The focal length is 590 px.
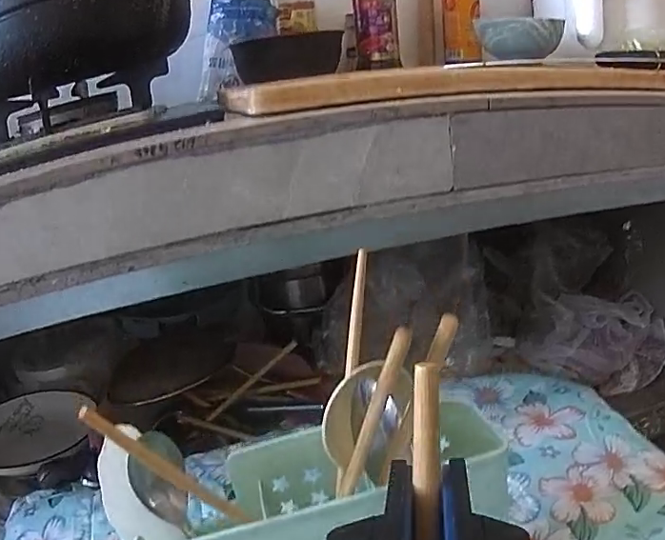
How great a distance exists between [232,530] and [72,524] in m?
0.28

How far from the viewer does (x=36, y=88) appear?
465mm

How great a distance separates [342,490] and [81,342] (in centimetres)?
65.6

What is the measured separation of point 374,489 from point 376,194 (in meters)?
0.21

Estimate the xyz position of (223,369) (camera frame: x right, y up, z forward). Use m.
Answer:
(-0.132, -0.115, 0.686)

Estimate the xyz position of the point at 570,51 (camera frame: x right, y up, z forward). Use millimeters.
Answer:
(327, 323, 752)

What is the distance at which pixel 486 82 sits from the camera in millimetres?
434

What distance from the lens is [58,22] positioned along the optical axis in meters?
0.46

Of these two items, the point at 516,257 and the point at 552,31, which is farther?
the point at 516,257

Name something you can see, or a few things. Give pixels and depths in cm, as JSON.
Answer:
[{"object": "kitchen bench", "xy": [330, 175], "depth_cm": 38.9}, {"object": "floral cloth", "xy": [616, 490], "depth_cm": 38.0}, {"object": "green basket", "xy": [273, 490], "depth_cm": 30.2}]

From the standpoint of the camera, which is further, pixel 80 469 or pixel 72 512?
pixel 80 469

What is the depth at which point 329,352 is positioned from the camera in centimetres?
66.5

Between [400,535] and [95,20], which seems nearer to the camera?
[400,535]

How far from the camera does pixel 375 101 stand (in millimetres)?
418

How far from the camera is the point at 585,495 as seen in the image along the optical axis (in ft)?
1.23

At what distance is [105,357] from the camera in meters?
0.78

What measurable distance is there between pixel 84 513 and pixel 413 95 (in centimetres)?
43.3

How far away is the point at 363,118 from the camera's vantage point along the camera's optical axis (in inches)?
15.08
